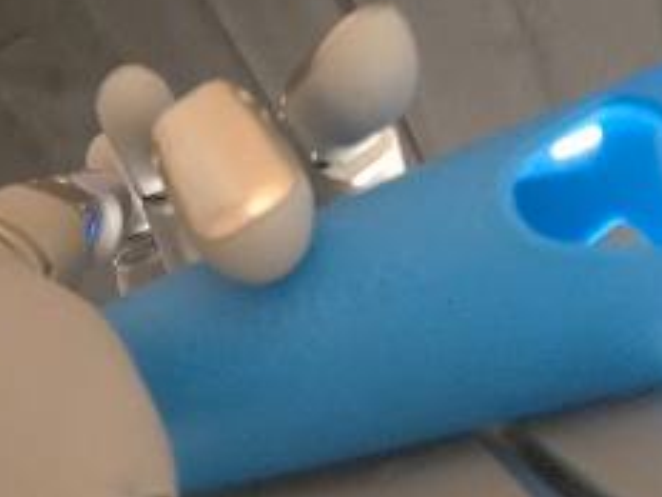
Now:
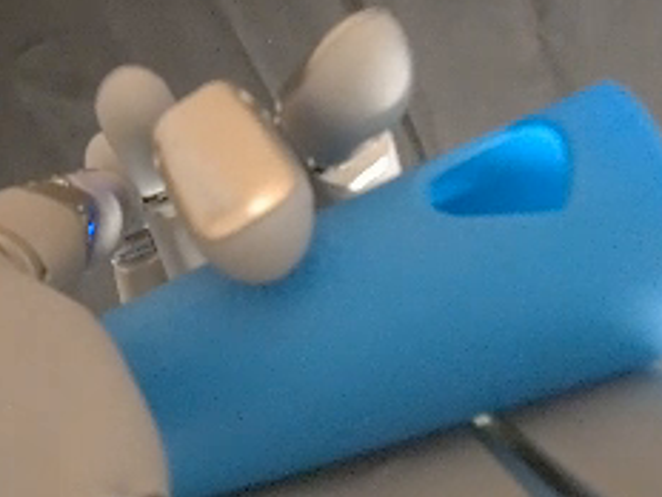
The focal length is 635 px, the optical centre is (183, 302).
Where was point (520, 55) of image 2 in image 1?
[498, 26]
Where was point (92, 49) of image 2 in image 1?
[74, 43]
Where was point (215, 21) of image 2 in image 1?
[198, 7]
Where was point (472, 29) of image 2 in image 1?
[451, 3]
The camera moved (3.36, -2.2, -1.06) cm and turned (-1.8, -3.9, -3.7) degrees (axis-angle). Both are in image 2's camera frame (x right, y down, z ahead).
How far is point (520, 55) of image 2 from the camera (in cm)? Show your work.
In image 1: (498, 26)
Lens distortion: small, but non-square pixels can throw off triangulation
Estimated depth ≈ 45.8 cm
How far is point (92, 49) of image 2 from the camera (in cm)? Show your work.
In image 1: (74, 43)
Lens distortion: small, but non-square pixels can throw off triangulation
Estimated depth ≈ 52.1 cm
